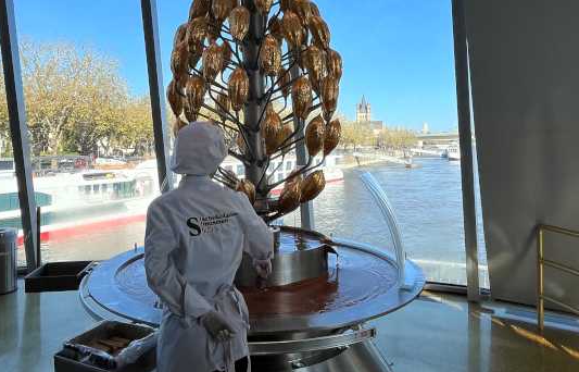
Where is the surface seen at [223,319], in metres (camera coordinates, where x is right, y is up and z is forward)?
(-0.28, -0.55, 2.03)

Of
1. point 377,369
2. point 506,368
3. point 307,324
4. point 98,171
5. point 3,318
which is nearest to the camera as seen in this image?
point 307,324

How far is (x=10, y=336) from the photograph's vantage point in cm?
429

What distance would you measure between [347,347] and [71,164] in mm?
4637

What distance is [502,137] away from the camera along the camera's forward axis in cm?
483

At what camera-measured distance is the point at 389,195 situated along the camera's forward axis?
19.5 ft

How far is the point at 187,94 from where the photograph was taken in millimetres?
3403

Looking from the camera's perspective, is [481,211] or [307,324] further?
[481,211]

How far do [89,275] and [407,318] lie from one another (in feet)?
9.84

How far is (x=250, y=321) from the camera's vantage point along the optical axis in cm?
245

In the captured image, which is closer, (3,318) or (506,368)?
(506,368)

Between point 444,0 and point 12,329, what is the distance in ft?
17.4

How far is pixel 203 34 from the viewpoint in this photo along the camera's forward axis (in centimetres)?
349

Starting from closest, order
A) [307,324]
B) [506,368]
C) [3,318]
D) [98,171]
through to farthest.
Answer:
1. [307,324]
2. [506,368]
3. [3,318]
4. [98,171]

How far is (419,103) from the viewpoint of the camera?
224 inches

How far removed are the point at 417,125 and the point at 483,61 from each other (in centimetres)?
114

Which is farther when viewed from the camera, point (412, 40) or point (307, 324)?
point (412, 40)

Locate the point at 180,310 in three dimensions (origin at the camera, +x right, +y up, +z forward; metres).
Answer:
(-0.45, -0.52, 2.03)

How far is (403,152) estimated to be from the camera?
5.87 m

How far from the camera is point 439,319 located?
4.81 m

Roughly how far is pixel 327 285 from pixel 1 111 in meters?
4.79

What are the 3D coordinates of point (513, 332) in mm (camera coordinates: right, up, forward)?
(1955, -1280, 4488)

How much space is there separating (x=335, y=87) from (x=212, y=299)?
6.36ft
